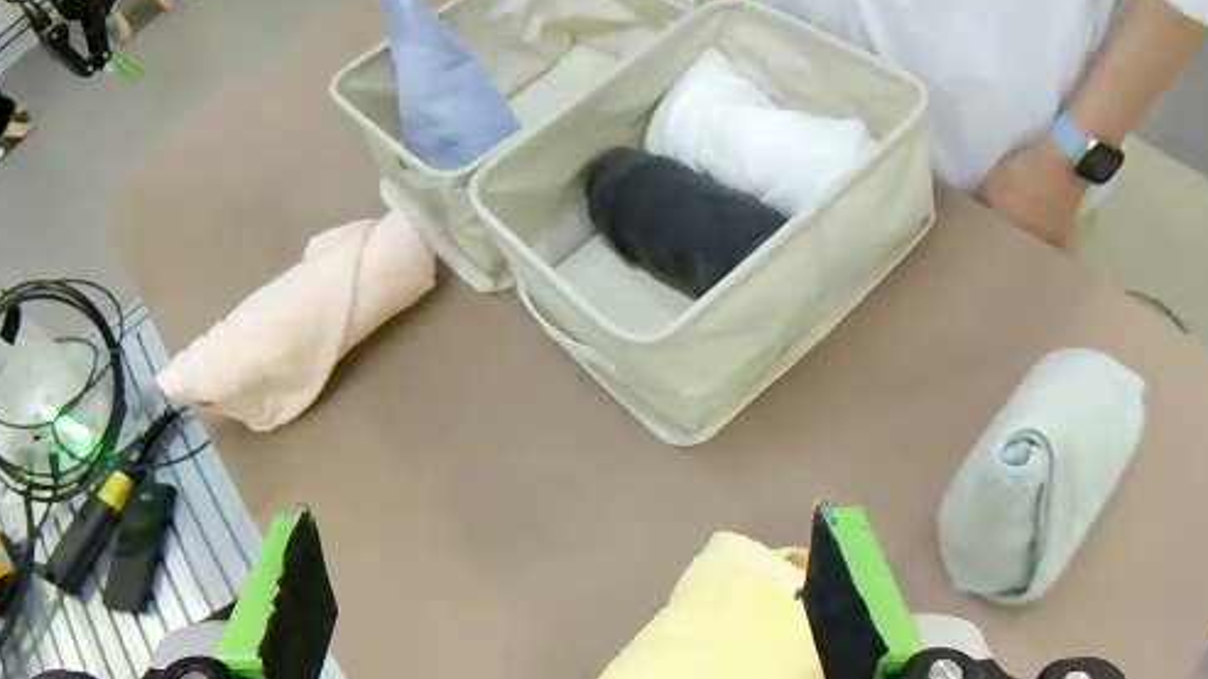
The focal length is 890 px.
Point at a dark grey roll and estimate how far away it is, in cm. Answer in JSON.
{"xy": [687, 229], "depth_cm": 63.2}
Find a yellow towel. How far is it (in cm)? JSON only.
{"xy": [719, 670], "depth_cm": 44.5}
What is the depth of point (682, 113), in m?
0.704
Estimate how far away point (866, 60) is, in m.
0.613
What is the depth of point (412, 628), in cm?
58.3
